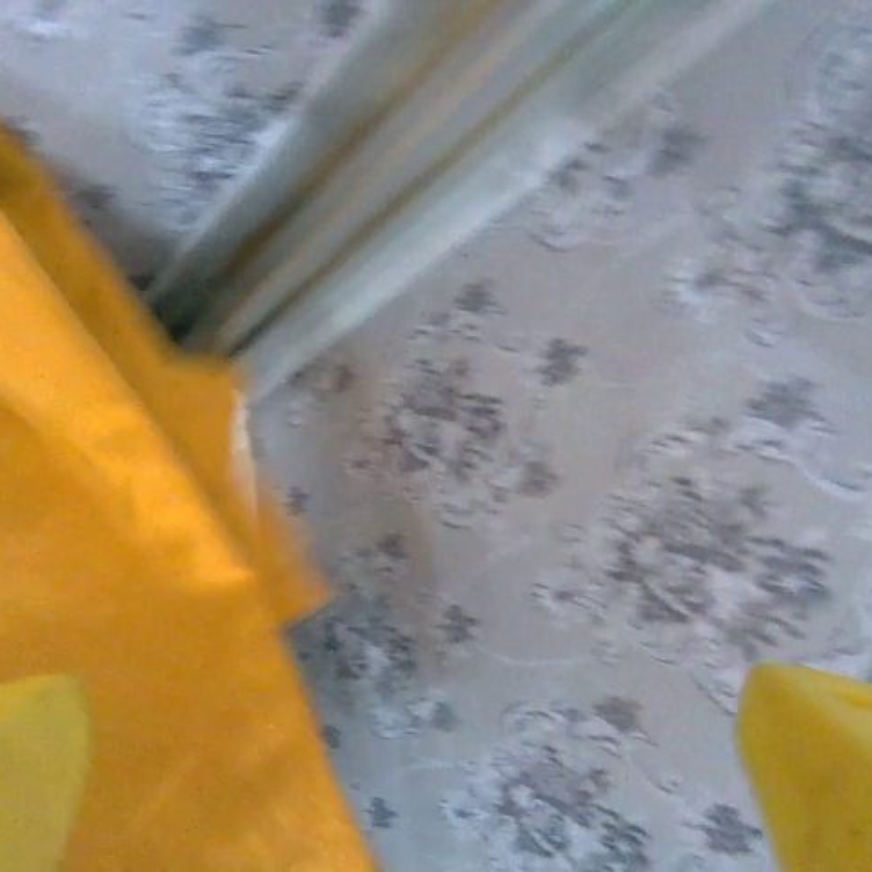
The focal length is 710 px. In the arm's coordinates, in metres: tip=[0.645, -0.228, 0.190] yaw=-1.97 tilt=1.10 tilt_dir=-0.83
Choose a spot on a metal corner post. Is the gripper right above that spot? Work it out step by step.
Metal corner post: at (422, 164)
Where the gripper would land: (165, 754)
Gap right in the picture ≈ 0.022 m
Gap up in the picture ≈ 0.138 m
Picture right, in the arm's axes = (cos(yaw), sin(yaw)) = (cos(-1.97), sin(-1.97)) = (-0.389, -0.921)
Picture up, in the arm's axes = (-sin(yaw), cos(yaw)) = (0.921, -0.389)
Move = gap right · picture right + gap up · picture up = 0.022 · (-0.389, -0.921) + 0.138 · (0.921, -0.389) = (0.119, -0.074) m
New position = tip + move = (0.645, -0.228) + (0.119, -0.074) = (0.764, -0.302) m
Length of the move = √(0.119² + (-0.074)²) = 0.140 m
Lined up (within 0.02 m)? 0.140 ≥ 0.02, so no
